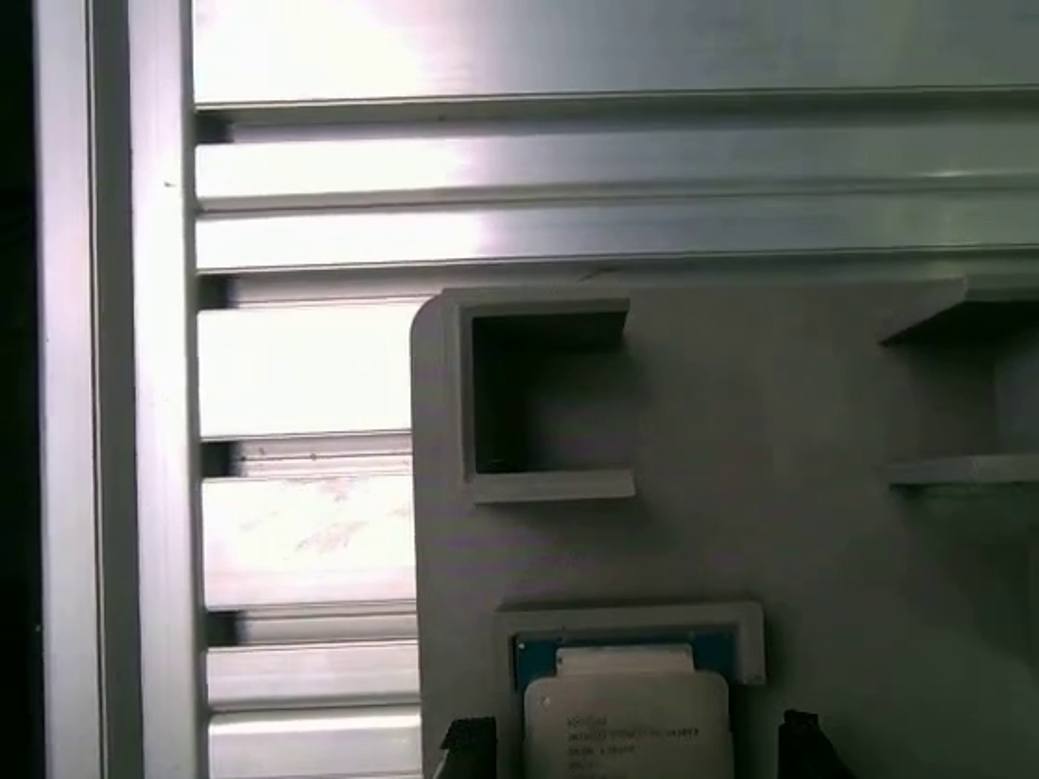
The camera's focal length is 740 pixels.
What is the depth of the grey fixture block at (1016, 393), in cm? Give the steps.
True span ≈ 3.6 cm
Edges: (1013, 284), (1019, 481)
Span in pixels = √((1019 − 1013)² + (481 − 284)²) = 197 px
Distance = focal length × true span / span in pixels = 740 × 3.6 / 197 = 13.5 cm
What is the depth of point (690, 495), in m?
0.169
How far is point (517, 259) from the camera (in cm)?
17.7
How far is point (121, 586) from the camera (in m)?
0.172
